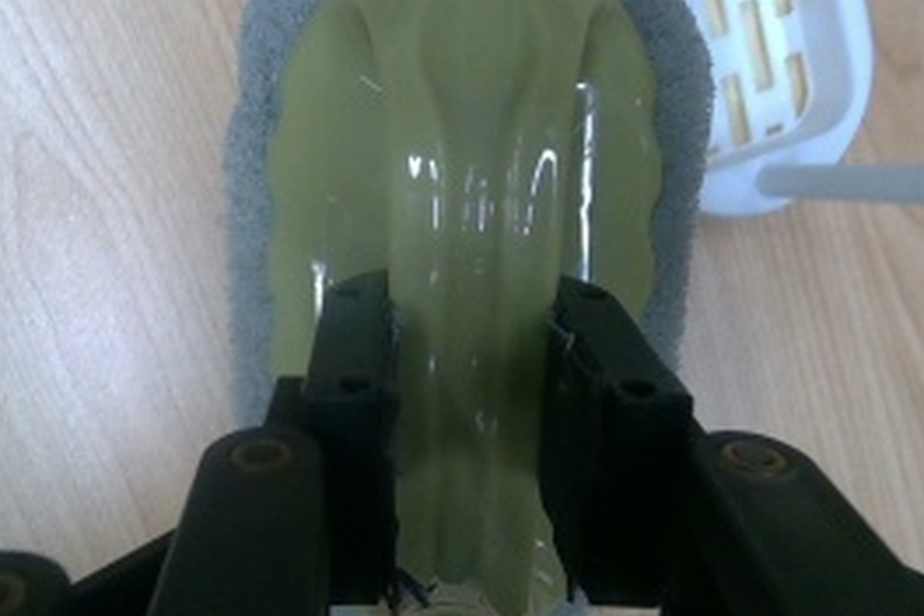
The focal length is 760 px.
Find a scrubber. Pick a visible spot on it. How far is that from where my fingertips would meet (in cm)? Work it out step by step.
Where the fingertips would meet: pixel (447, 348), depth ≈ 11.2 cm
Scrubber: pixel (467, 127), depth ≈ 9.3 cm
Ahead = object depth - fingertip depth = 9.3 - 11.2 = -1.9 cm
Right of the fingertips ≈ 0.1 cm
Down from the fingertips ≈ -2.8 cm
Distance = √(ahead² + right² + down²) = √((-1.9)² + 0.1² + (-2.8)²) = 3.4 cm
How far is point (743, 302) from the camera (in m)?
0.21
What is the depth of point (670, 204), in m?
0.13
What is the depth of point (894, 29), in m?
0.20
